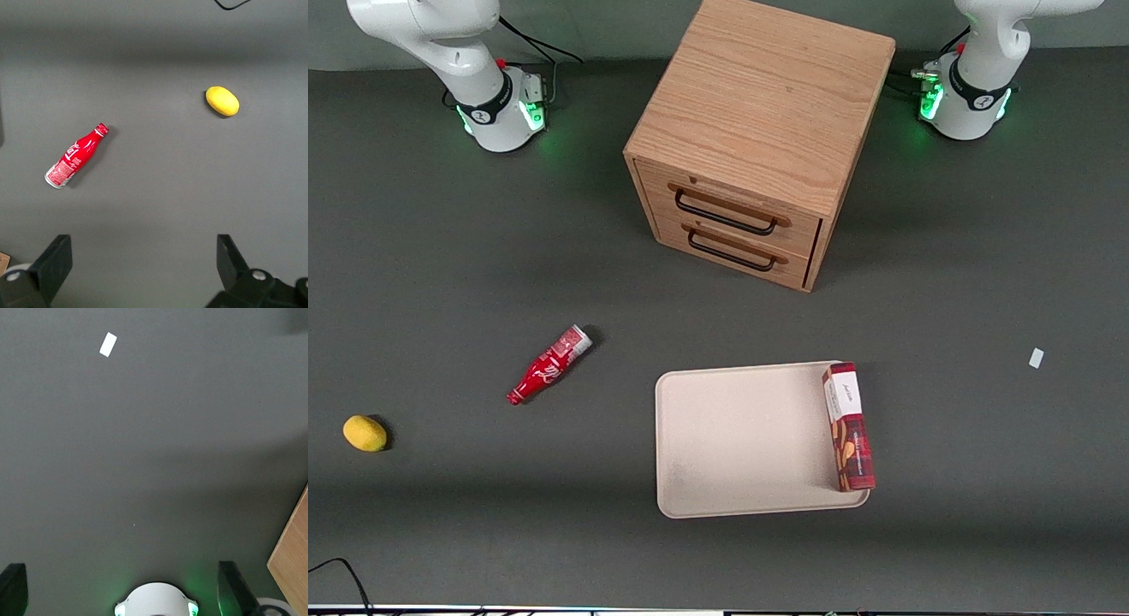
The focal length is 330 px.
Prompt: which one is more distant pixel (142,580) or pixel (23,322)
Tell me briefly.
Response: I think pixel (142,580).

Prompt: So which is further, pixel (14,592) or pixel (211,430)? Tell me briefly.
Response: Pixel (211,430) is farther.

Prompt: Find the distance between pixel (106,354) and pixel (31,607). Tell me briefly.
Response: The distance is about 57.6 centimeters.

